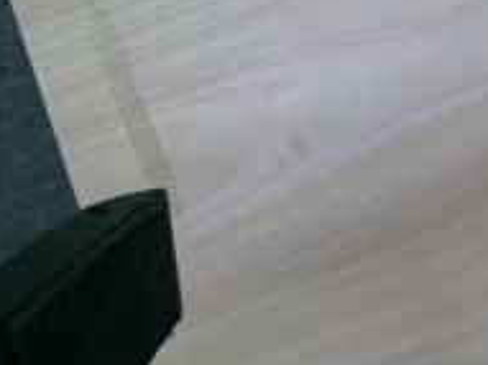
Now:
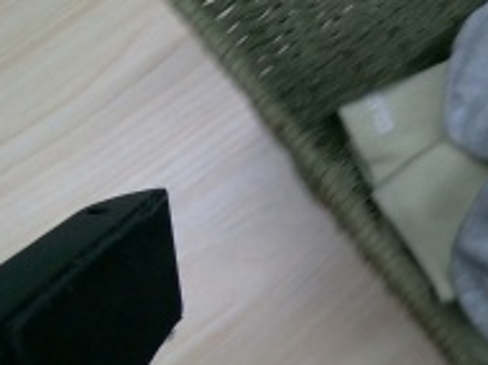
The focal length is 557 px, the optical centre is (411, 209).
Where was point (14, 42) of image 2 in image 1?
out of view
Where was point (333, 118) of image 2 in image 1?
out of view
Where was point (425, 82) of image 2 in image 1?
out of view
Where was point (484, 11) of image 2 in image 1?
out of view
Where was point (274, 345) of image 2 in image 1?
out of view
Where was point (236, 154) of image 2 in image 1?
out of view
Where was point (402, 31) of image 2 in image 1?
out of view
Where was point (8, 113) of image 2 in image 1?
out of view
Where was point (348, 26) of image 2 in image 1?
out of view
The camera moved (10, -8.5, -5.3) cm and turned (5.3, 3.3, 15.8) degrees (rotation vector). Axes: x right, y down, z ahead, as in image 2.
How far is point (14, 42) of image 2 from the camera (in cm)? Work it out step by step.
Match in image 1: out of view, so can't triangulate
Estimated depth ≈ 28.7 cm
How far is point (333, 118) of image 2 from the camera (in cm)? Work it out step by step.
Match in image 1: out of view, so can't triangulate
Estimated depth ≈ 26.9 cm
